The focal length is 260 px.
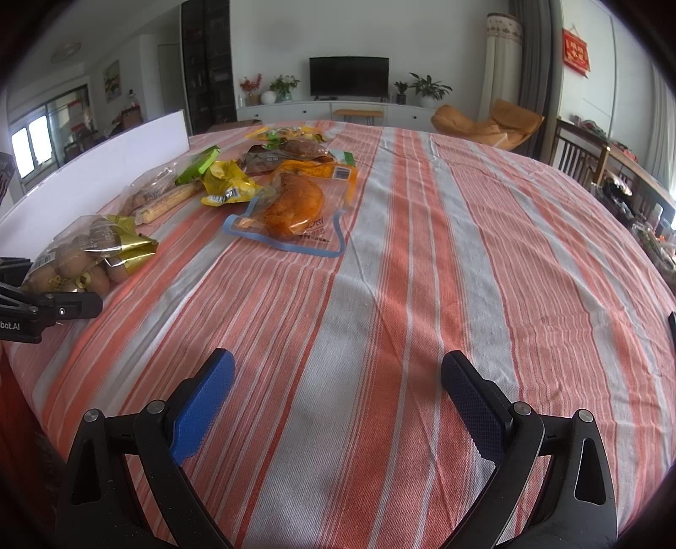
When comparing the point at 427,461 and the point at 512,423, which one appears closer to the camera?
the point at 512,423

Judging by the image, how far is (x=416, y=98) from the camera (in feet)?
7.462

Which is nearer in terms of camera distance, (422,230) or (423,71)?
(422,230)

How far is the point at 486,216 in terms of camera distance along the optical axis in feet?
0.816

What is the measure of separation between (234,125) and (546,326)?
3313 millimetres

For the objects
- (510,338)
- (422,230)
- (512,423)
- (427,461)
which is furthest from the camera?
(422,230)

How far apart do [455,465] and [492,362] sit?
6.4 centimetres

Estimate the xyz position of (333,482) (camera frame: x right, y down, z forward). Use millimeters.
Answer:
(-1, 88, 88)

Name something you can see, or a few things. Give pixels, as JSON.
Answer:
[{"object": "cluttered side table", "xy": [613, 178]}]

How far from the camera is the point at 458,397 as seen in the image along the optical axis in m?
0.095

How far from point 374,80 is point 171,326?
312.4cm

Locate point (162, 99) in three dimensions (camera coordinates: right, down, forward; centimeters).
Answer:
(-286.9, -297.5, 285.9)

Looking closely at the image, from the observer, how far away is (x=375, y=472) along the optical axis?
0.091 m

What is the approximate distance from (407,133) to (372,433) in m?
0.606

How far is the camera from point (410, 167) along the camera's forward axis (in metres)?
0.350

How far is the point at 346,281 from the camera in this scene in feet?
0.577

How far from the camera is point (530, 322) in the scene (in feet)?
0.478

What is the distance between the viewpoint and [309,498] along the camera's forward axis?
0.082 m
